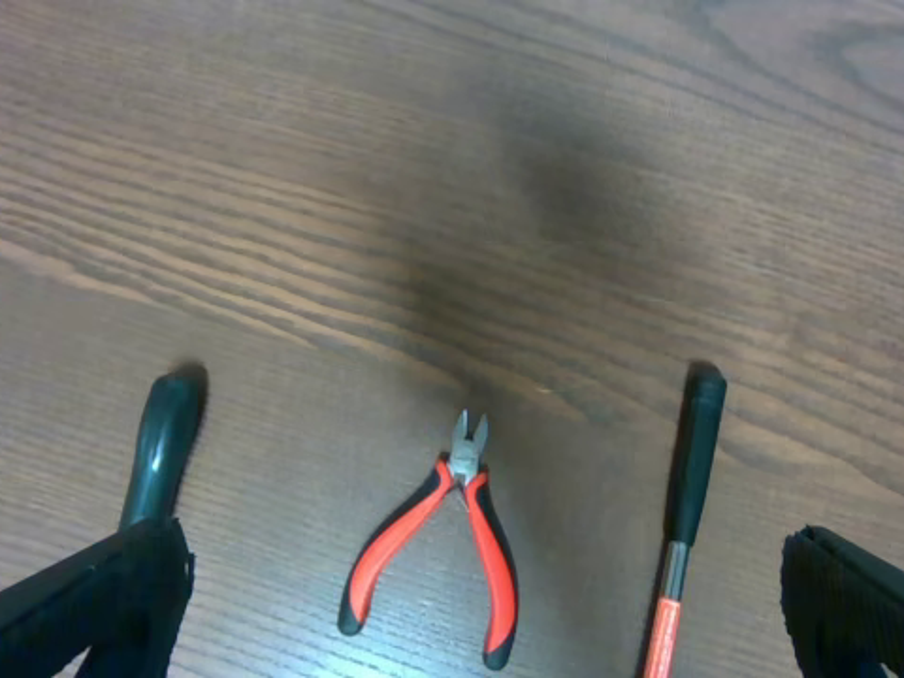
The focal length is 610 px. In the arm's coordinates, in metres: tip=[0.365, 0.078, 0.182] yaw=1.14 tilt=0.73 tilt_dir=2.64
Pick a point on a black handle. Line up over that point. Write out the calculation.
Black handle: pixel (176, 398)
Spot straight below the gripper: (460, 526)
Gap right in the picture ≈ -0.127 m
Gap up in the picture ≈ 0.053 m
Picture right, in the arm's axes = (cos(yaw), sin(yaw)) = (cos(1.14), sin(1.14)) = (0.418, 0.909)
Picture up, in the arm's axes = (-sin(yaw), cos(yaw)) = (-0.909, 0.418)
Move = gap right × picture right + gap up × picture up = -0.127 × (0.418, 0.909) + 0.053 × (-0.909, 0.418) = (-0.101, -0.093) m
Goal = tip + move = (0.365, 0.078) + (-0.101, -0.093) = (0.264, -0.015) m
Distance to move = √((-0.101)² + (-0.093)²) = 0.137 m
Lined up before moving (within 0.02 m)? 0.137 ≥ 0.02, so no
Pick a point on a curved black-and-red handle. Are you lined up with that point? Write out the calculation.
Curved black-and-red handle: pixel (402, 524)
Spot straight below the gripper: (460, 526)
Gap right in the picture ≈ -0.026 m
Gap up in the picture ≈ 0.001 m
Picture right, in the arm's axes = (cos(yaw), sin(yaw)) = (cos(1.14), sin(1.14)) = (0.418, 0.909)
Picture up, in the arm's axes = (-sin(yaw), cos(yaw)) = (-0.909, 0.418)
Move = gap right × picture right + gap up × picture up = -0.026 × (0.418, 0.909) + 0.001 × (-0.909, 0.418) = (-0.012, -0.023) m
Goal = tip + move = (0.365, 0.078) + (-0.012, -0.023) = (0.353, 0.055) m
Distance to move = √((-0.012)² + (-0.023)²) = 0.026 m
Lined up (within 0.02 m)? 0.026 ≥ 0.02, so no
